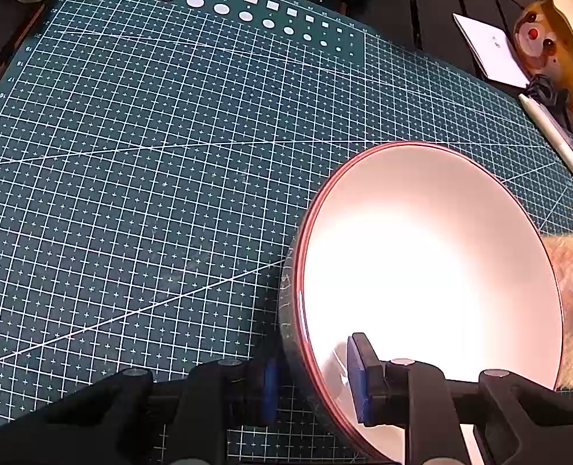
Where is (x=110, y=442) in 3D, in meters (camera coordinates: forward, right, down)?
(0.064, -0.031, 0.036)

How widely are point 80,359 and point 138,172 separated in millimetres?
81

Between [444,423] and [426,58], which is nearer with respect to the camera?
[444,423]

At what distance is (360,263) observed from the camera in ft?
0.514

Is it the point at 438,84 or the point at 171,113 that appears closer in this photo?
the point at 171,113

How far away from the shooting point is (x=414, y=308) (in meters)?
0.163

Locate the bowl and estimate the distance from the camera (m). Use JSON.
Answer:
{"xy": [428, 256], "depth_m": 0.165}

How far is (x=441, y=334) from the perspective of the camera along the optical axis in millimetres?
163

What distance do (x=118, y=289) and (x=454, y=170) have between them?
13.7 cm

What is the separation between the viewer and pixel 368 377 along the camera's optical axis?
10.3 centimetres

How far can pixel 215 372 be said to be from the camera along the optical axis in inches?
3.77

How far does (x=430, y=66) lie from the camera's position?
0.918ft

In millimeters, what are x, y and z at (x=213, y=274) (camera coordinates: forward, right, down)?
(175, -30, 17)

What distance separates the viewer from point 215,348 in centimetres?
16.4

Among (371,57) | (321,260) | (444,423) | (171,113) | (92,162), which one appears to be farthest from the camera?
(371,57)

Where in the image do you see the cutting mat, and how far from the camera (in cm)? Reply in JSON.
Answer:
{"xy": [115, 187], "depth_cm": 17.1}

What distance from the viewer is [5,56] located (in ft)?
0.573

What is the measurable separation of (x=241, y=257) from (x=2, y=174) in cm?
11.2

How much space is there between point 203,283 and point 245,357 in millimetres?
34
